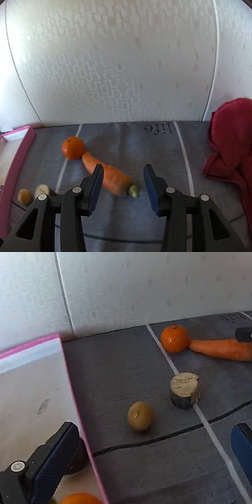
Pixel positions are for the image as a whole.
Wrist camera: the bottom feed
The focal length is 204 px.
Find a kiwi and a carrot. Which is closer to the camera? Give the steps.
Kiwi: at (141, 416), depth ~ 18.2 cm
Carrot: at (224, 349), depth ~ 25.8 cm
Compare the depths: 18.2 < 25.8
Closer: kiwi
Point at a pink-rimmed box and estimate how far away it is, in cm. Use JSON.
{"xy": [40, 387], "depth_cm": 23.7}
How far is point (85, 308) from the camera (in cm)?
29.4
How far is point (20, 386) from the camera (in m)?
0.237
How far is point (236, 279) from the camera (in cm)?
33.7
